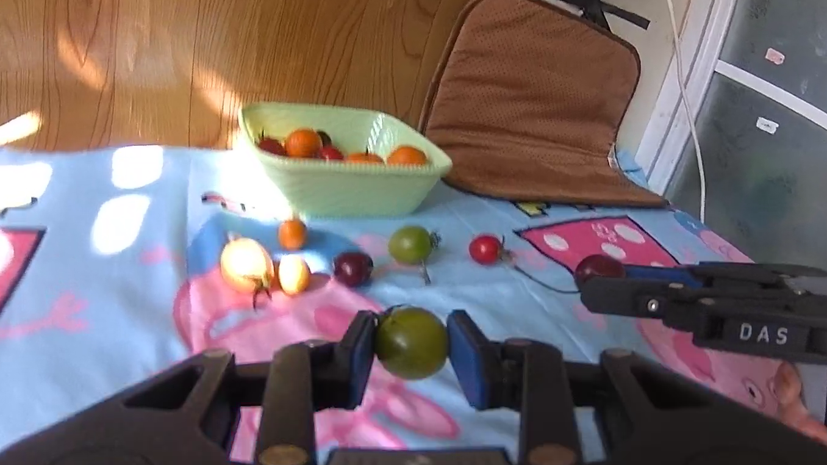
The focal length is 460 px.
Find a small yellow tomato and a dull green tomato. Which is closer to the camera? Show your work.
Small yellow tomato: pixel (293, 275), depth: about 26.7 cm
Dull green tomato: pixel (411, 343), depth: about 14.7 cm
Comparison: 14.7 < 26.7
Answer: dull green tomato
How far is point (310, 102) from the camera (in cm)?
50.8
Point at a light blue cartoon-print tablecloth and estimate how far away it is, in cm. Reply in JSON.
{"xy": [121, 261], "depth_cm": 24.9}
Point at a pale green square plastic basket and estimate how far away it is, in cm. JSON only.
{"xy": [346, 188], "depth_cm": 35.1}
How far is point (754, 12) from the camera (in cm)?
57.1
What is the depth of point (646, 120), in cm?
77.6
